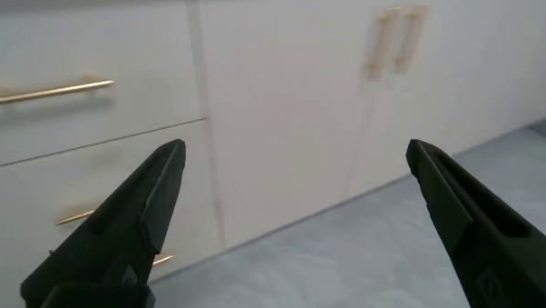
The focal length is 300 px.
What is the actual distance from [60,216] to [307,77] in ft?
1.669

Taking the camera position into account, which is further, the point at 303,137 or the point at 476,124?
the point at 476,124

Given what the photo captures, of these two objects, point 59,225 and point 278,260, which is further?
point 278,260

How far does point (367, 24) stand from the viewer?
1.843 ft

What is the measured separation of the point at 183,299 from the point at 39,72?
696mm

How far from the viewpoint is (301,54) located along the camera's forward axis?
53.1cm

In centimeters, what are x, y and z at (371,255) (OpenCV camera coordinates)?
(32.0, 33.1, 95.3)

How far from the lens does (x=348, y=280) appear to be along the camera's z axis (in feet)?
2.929

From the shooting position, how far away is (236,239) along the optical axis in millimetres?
812

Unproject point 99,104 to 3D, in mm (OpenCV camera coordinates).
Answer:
(-251, -71, 426)

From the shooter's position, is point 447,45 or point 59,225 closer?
point 59,225

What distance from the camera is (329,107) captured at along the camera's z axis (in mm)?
663

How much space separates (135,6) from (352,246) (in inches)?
35.12

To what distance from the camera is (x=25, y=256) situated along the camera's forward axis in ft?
1.718

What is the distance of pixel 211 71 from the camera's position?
1.562 ft

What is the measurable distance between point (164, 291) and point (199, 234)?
0.883 ft

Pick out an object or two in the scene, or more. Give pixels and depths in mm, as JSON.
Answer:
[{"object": "drawers", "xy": [69, 127], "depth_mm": 426}]

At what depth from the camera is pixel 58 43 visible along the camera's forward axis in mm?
357
